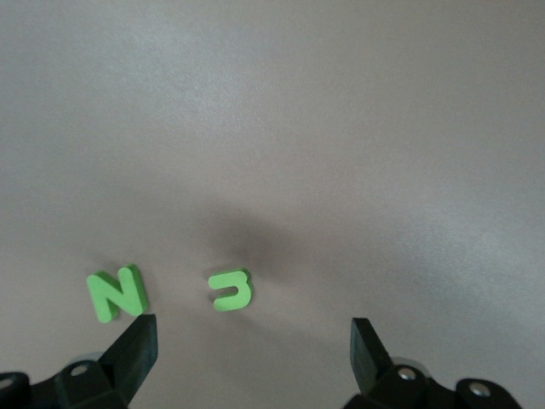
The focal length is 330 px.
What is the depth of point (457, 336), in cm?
21.2
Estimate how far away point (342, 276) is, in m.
0.207
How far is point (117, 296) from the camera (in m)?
0.203
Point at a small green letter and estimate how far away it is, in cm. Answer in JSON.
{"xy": [111, 294], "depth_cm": 20.3}
